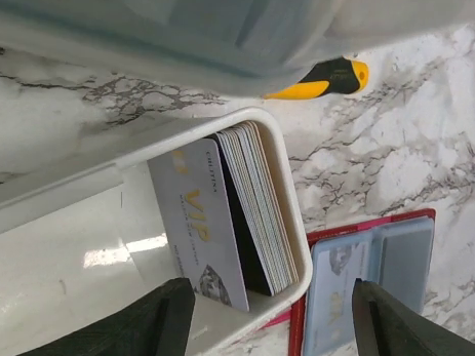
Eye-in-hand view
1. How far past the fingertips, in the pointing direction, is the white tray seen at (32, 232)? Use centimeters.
3.4
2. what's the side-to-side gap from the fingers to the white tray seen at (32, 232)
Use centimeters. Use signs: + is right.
-10.7
